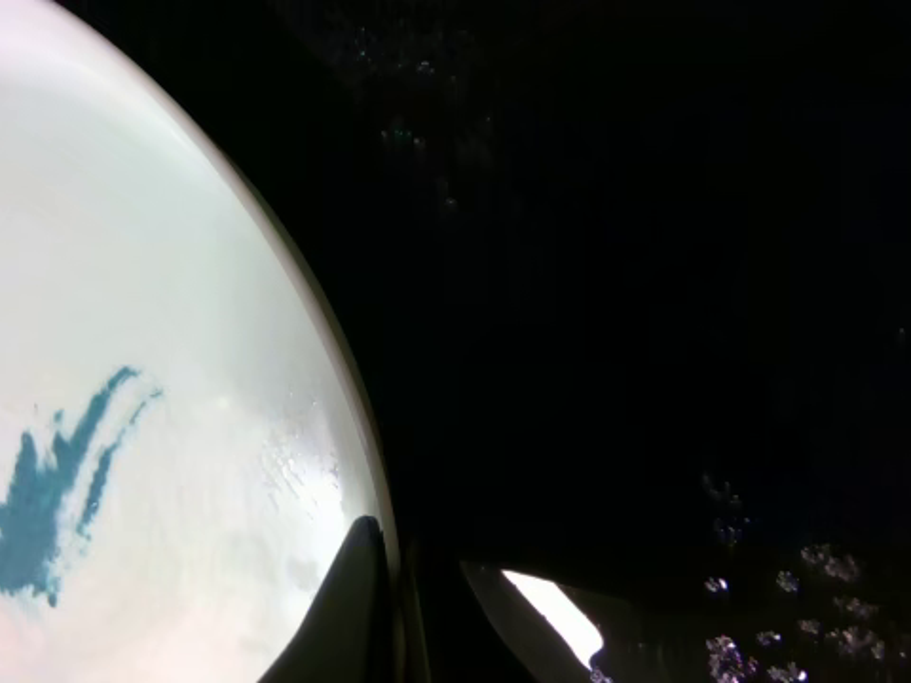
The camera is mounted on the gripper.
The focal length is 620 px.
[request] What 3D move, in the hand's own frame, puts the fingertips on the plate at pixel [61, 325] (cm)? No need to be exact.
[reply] 6 centimeters left, 3 centimeters up, 3 centimeters forward
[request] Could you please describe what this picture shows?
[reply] A close-up shows part of a round, glossy white plate with a blue-green painted mark, next to a very dark area with some small sparkling spots and dark gripper tips at the bottom edge.
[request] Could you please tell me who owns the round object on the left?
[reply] I can't tell from the photo.
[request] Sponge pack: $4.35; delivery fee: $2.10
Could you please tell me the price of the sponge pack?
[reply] The sponge pack costs $4.35.
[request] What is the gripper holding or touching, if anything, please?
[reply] It seems to be at the plate's rim.
